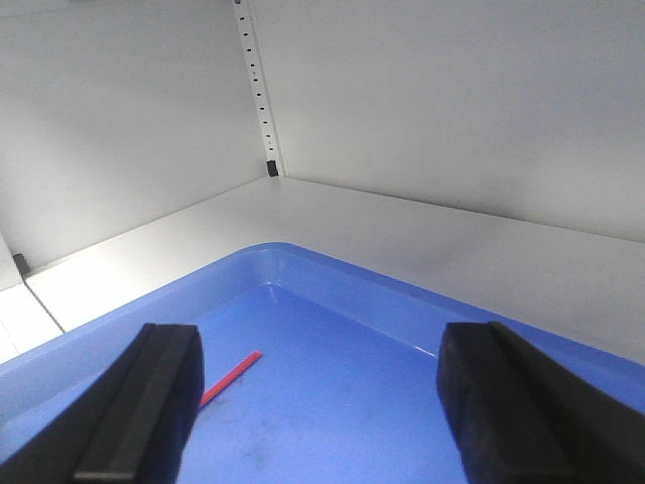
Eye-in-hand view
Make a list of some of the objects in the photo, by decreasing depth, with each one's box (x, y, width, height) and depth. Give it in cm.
1. red stick: [200, 351, 62, 57]; 30.1 cm
2. blue plastic bin: [0, 243, 645, 241]; 28.6 cm

